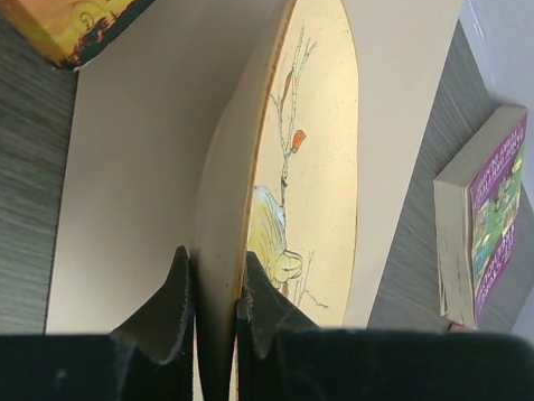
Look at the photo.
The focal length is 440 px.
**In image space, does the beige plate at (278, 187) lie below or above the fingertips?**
Above.

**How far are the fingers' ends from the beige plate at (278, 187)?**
~2.3 in.

